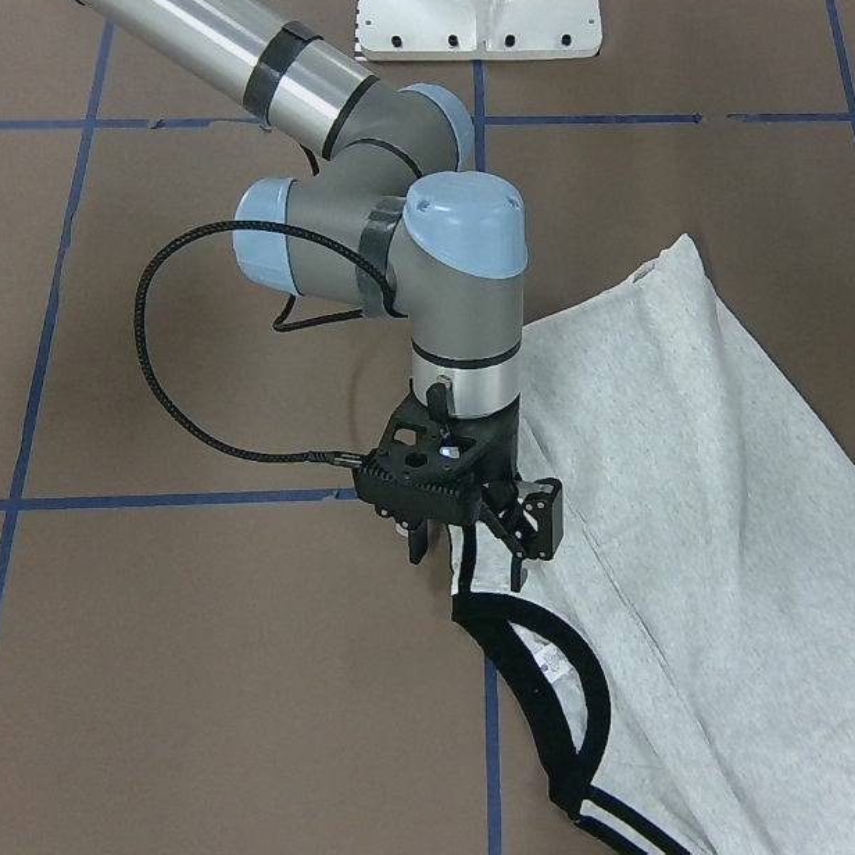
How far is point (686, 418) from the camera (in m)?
0.86
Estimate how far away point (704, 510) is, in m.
0.83
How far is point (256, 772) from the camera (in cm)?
73.2
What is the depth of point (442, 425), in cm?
63.8
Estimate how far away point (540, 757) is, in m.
0.75
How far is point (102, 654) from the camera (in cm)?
76.2
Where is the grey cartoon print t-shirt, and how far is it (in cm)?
(762, 671), 77.0 cm
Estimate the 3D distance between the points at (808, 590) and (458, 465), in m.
0.36
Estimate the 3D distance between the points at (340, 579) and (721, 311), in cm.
41.8
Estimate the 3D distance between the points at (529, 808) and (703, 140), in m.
0.66
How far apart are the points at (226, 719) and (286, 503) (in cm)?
17.6
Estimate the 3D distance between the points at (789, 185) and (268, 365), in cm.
54.5
